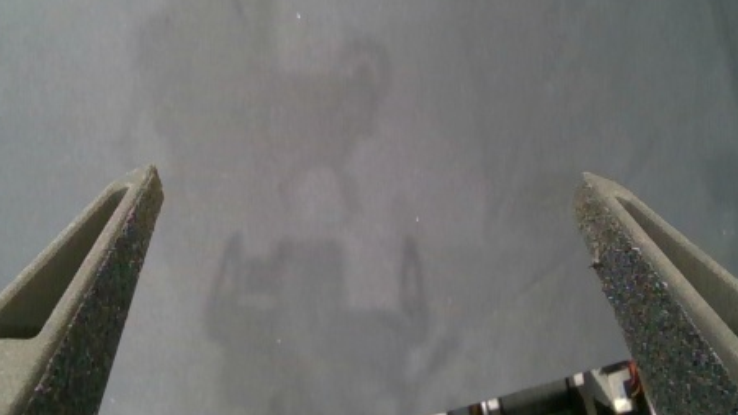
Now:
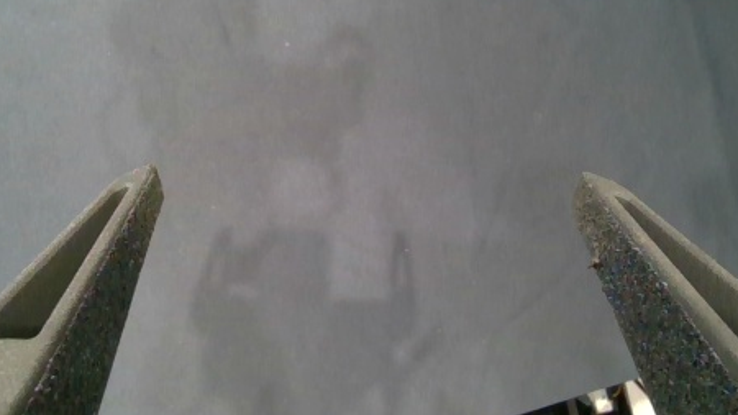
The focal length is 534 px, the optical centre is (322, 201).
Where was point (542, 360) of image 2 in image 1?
[555, 331]
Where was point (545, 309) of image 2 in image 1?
[558, 279]
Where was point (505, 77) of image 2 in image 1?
[517, 48]
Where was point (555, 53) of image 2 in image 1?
[566, 23]
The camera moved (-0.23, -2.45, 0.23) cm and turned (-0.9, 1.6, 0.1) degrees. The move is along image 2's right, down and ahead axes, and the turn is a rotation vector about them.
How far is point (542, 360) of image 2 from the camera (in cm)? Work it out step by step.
Match in image 1: (555, 331)
Lens distortion: small
Without the rotation = (555, 331) rotated by (0.9, -1.6, -0.1) degrees = (537, 320)
Parallax in y = 320 - 360 = -40 px
Pixels from centre = 320 - 201 = 119 px
Depth = (focal length × move down - pixels from centre × move ahead) / parallax = (534 × (-2.45) - 119 × 0.23) / (-40) = (-1308.3 - 27.37) / (-40) = -1335.67 / (-40) = 33.4 cm
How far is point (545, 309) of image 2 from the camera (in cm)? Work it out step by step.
Match in image 1: (558, 279)
Lens distortion: small
Without the rotation = (558, 279) rotated by (0.9, -1.6, -0.1) degrees = (540, 269)
Parallax in y = 269 - 309 = -40 px
Pixels from centre = 269 - 201 = 68 px
Depth = (focal length × move down - pixels from centre × move ahead) / parallax = (534 × (-2.45) - 68 × 0.23) / (-40) = (-1308.3 - 15.64) / (-40) = -1323.94 / (-40) = 33.1 cm
